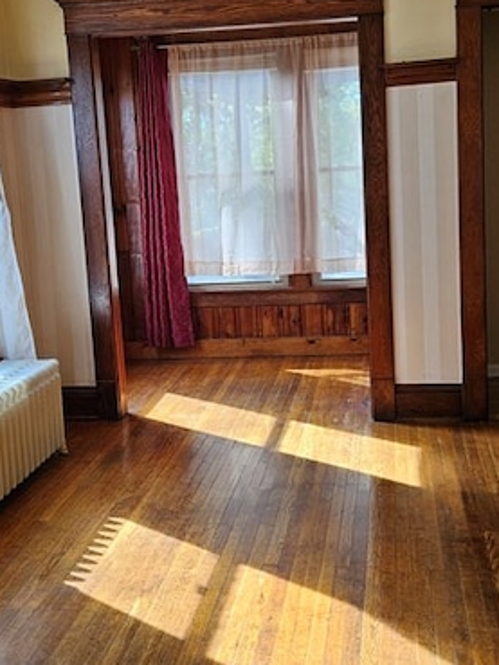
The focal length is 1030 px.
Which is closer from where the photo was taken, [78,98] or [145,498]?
[145,498]

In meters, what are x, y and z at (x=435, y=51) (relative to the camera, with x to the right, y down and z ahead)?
(1.02, -1.55, 5.66)

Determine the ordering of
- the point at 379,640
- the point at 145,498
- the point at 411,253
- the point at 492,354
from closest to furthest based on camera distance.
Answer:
the point at 379,640
the point at 145,498
the point at 411,253
the point at 492,354

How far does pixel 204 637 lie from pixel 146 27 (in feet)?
12.1

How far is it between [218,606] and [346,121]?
14.8 ft

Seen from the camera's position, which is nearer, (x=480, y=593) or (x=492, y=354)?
(x=480, y=593)

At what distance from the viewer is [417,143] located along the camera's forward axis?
5.74 metres

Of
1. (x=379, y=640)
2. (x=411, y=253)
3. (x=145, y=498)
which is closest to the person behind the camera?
(x=379, y=640)

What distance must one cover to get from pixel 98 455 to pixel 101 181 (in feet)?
5.36

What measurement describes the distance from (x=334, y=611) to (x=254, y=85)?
15.5 ft

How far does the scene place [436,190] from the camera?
5775mm

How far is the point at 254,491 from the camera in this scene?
497 centimetres

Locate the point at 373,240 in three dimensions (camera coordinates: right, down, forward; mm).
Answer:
(703, -523, 5859)

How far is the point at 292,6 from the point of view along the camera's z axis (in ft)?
18.7

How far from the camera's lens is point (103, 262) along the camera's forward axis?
20.0ft

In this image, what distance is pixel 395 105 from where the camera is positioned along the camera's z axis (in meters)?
5.72

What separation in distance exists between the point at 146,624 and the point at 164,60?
194 inches

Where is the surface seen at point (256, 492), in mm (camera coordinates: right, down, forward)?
(32, 768, 4948)

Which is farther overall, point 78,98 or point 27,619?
point 78,98

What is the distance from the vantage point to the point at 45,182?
606cm

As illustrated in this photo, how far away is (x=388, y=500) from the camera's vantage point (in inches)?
188

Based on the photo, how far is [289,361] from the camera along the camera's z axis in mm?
7721

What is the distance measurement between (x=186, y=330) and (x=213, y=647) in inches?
178
